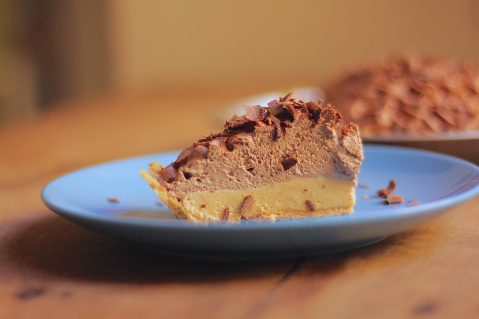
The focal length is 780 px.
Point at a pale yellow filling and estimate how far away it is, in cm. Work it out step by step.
Pixel: (275, 200)
Edge pixels: (183, 207), (354, 193)
Span in pixels = sqrt((354 - 183)^2 + (207 - 193)^2) = 172 px
Real span: about 8.6 cm
Depth = focal length * real span / span in pixels = 780 * 8.6 / 172 = 39.0 cm
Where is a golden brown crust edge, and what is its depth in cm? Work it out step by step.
Pixel: (162, 189)
Edge pixels: (149, 165), (182, 219)
Span in pixels = sqrt((182 - 149)^2 + (219 - 165)^2) = 63 px
Real span: about 3.1 cm
Depth = focal length * real span / span in pixels = 780 * 3.1 / 63 = 38.4 cm
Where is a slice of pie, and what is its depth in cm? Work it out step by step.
Pixel: (265, 166)
Edge pixels: (152, 187), (360, 148)
Span in pixels = sqrt((360 - 152)^2 + (187 - 148)^2) = 212 px
Real span: about 10.6 cm
Depth = focal length * real span / span in pixels = 780 * 10.6 / 212 = 39.0 cm
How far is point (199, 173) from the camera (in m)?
0.382
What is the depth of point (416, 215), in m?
0.328
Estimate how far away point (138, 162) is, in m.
0.473
